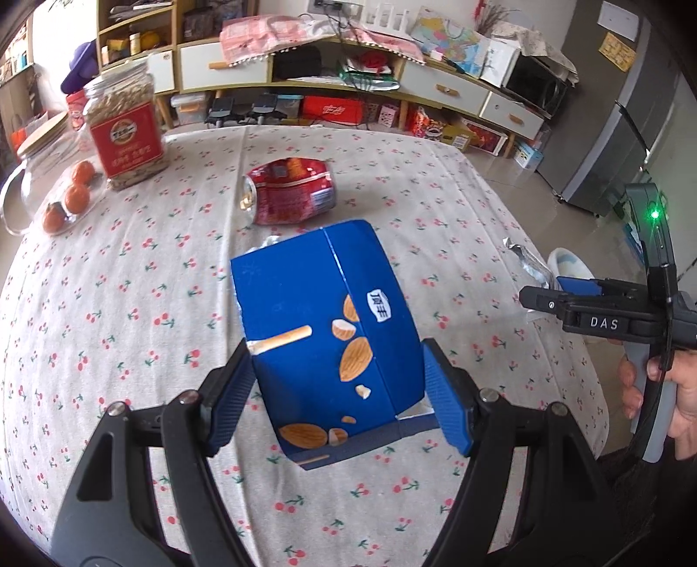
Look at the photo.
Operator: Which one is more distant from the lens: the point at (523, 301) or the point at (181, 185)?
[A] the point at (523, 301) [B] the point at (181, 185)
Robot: B
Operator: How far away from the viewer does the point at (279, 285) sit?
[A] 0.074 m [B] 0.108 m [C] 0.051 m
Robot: B
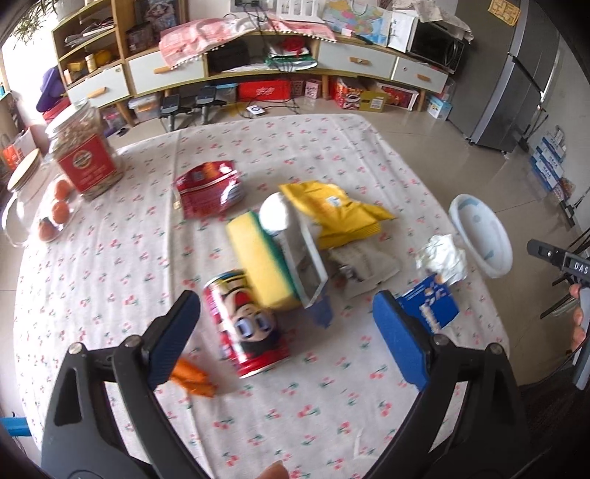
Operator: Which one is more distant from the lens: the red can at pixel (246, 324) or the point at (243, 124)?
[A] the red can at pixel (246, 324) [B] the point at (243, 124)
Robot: B
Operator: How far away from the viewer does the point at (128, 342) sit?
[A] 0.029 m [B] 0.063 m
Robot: B
